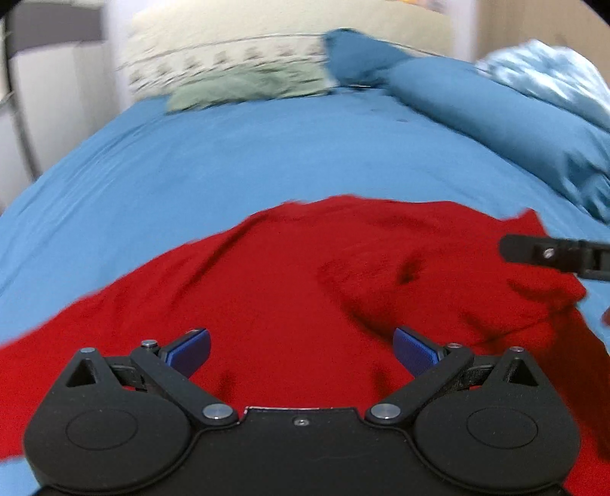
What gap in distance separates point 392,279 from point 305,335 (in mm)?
90

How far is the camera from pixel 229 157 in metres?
0.46

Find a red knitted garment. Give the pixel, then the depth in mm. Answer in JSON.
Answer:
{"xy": [305, 275], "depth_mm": 241}

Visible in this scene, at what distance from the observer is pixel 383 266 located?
9.69 inches

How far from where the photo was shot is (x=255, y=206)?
0.34 meters

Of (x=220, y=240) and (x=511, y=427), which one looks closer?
(x=511, y=427)

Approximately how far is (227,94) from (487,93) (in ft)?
2.70

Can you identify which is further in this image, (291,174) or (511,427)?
(291,174)

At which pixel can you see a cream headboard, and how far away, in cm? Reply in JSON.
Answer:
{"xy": [266, 42], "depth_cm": 104.0}

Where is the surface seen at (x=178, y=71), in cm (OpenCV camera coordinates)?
(-60.8, -95.0, 105.4)

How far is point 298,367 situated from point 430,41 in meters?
1.76

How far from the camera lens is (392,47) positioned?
1034mm

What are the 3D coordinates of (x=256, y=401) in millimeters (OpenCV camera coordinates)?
(-29, 84, 161)

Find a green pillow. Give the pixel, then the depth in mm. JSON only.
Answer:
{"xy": [243, 88], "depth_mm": 853}

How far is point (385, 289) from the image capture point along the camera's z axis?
0.728 feet

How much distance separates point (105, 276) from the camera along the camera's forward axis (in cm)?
24.7

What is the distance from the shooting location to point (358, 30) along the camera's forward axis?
1.05m

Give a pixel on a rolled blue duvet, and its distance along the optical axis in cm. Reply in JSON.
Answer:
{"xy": [496, 114], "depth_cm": 44.1}

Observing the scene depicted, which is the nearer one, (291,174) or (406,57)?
(291,174)

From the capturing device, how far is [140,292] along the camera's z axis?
22.6 centimetres

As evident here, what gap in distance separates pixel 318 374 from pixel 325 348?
21 mm

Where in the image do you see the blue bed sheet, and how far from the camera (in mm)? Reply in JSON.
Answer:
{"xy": [228, 160], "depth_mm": 446}
